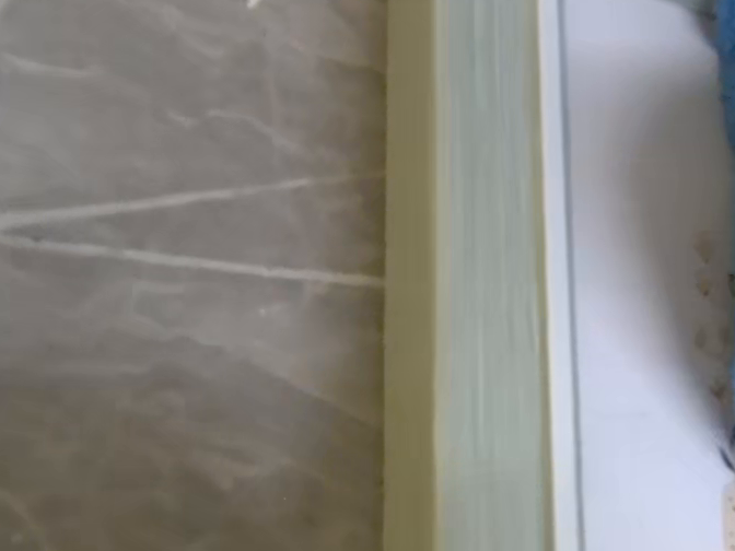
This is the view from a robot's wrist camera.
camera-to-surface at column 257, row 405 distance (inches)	3.8
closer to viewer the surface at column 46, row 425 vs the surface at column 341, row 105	surface at column 46, row 425
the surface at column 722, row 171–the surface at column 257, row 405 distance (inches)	3.4
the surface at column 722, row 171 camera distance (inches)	4.8
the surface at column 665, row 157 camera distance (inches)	4.7
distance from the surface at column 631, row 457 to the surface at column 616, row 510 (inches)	0.3
